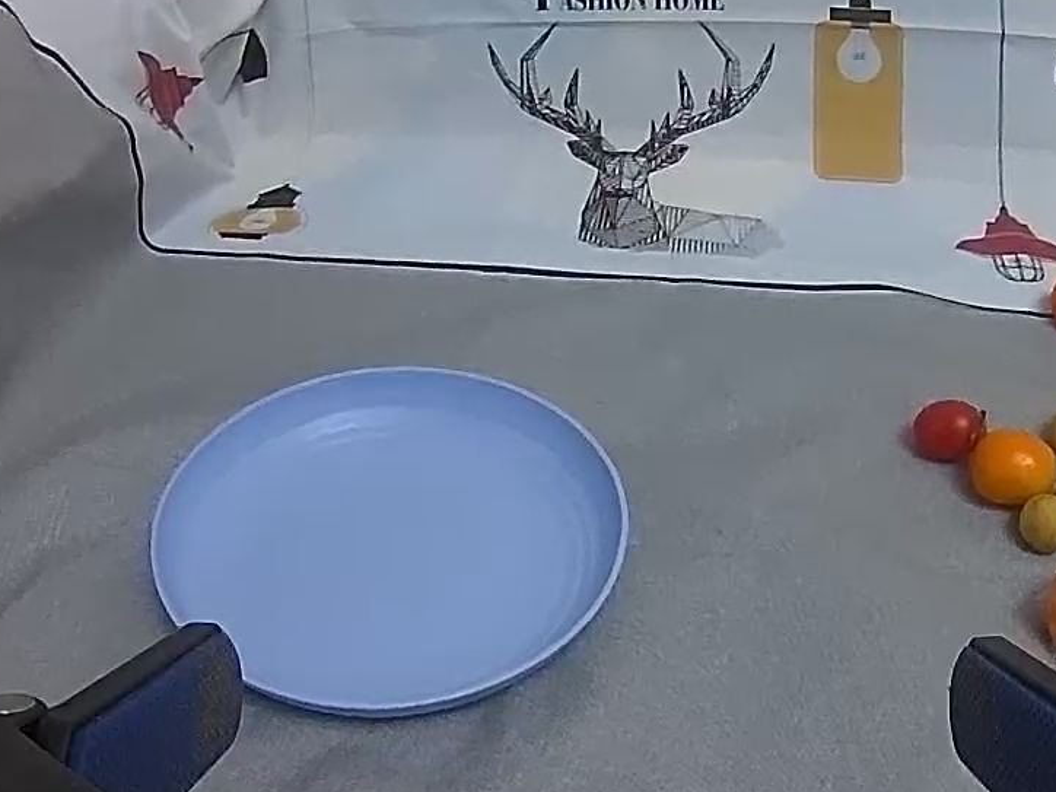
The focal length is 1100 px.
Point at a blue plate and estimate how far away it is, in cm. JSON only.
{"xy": [390, 541], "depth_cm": 45.3}
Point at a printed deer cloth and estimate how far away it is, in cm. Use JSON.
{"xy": [900, 105], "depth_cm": 69.1}
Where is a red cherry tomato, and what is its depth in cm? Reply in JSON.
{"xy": [945, 429], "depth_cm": 49.6}
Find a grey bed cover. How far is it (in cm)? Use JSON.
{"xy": [757, 782], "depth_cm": 36.4}
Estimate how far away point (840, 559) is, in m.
0.452
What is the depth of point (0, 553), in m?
0.429
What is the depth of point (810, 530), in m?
0.467
